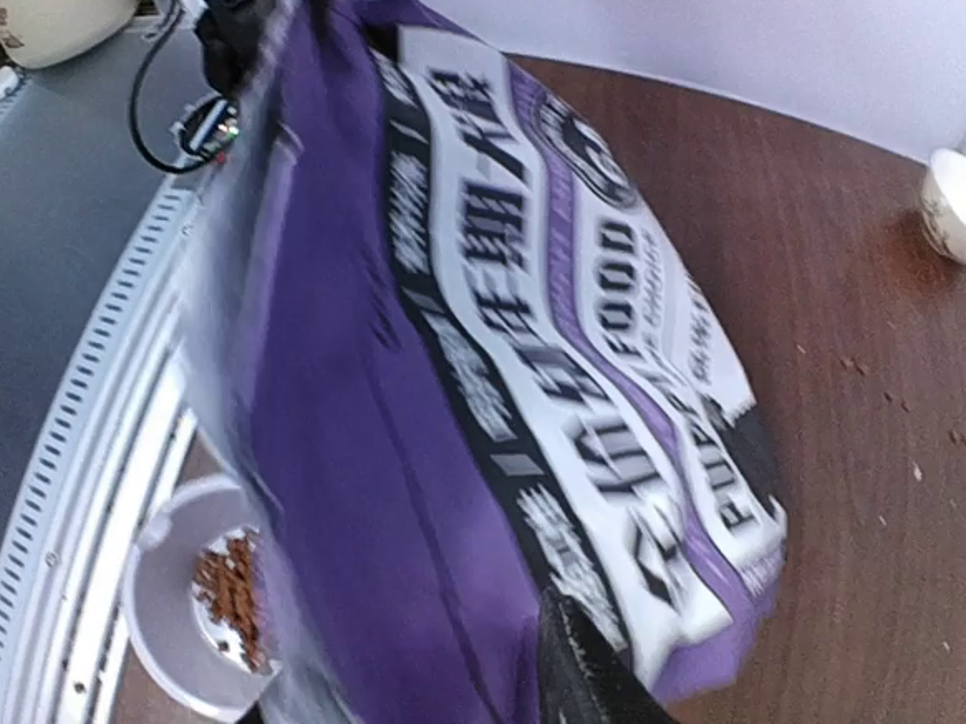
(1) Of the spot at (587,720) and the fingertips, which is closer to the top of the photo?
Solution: the fingertips
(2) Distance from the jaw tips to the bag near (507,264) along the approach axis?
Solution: 4.0 inches
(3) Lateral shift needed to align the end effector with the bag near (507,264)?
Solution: right by 0.7 inches
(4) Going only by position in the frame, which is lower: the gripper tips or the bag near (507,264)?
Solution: the gripper tips
